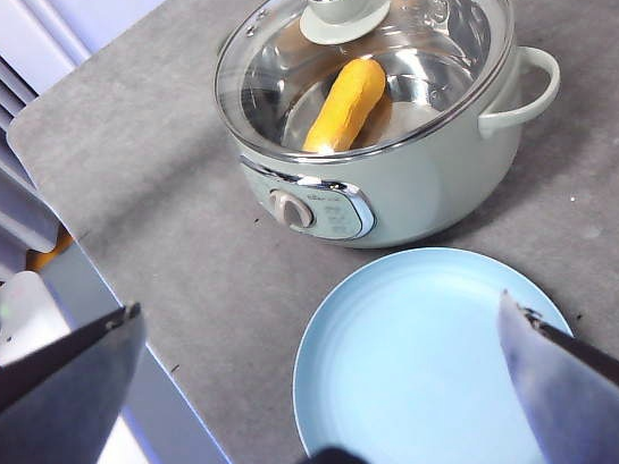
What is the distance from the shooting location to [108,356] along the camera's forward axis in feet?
0.364

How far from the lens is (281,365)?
42.4 centimetres

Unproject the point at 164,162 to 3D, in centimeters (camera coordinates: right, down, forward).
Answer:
(-17.2, -8.2, 61.1)

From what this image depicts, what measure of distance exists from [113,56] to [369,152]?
1.958ft

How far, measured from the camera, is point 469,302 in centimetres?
39.2

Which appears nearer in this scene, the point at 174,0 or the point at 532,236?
the point at 532,236

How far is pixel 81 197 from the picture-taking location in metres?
0.623

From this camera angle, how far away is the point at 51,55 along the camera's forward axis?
4.429 ft

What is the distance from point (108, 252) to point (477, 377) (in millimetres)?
395

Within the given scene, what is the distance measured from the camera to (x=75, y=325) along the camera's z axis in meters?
0.538

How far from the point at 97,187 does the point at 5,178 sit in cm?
104.2

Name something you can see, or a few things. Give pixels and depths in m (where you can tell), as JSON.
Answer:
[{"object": "lid", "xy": [368, 42]}, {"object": "yellow-orange corn", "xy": [345, 103], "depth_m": 0.445}]

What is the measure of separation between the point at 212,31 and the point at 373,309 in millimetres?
511

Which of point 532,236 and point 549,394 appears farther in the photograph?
point 532,236

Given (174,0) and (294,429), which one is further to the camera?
(174,0)

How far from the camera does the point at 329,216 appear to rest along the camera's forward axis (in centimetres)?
38.4

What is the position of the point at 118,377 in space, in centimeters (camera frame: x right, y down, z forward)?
(-4.2, 3.2, 11.7)

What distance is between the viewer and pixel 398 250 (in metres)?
0.444
